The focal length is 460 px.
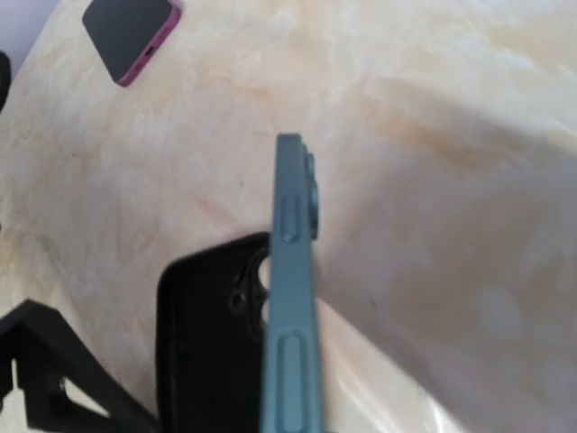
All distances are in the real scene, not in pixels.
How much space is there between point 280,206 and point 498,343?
0.089 meters

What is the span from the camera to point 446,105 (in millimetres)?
171

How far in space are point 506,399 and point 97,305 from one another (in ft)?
0.744

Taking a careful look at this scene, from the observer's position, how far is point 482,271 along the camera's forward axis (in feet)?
0.481

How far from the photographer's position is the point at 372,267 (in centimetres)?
17.0

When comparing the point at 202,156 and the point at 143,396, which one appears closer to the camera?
the point at 143,396

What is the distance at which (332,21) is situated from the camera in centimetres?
21.8

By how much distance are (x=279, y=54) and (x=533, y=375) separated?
0.615ft

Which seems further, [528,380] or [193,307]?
[193,307]

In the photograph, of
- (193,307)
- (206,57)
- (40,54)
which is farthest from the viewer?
(40,54)

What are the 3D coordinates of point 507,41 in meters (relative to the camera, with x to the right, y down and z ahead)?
(0.087, -0.069, 0.162)

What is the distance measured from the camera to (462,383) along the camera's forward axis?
0.140 meters

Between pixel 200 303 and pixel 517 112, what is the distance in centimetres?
15.9

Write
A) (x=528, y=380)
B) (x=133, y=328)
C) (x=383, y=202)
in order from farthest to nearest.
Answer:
(x=133, y=328)
(x=383, y=202)
(x=528, y=380)

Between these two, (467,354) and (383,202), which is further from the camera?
(383,202)

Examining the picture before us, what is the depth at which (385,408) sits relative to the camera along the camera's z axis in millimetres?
152

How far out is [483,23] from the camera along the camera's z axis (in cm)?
17.0

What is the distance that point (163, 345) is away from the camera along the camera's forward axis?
8.43 inches

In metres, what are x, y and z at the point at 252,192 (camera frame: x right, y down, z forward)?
(-0.015, -0.011, 0.216)

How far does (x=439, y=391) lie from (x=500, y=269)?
45 millimetres

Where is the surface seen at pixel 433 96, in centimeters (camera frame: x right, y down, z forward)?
(5.9, -4.8, 17.5)

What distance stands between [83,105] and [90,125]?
3.2cm

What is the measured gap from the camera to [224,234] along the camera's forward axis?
0.721ft
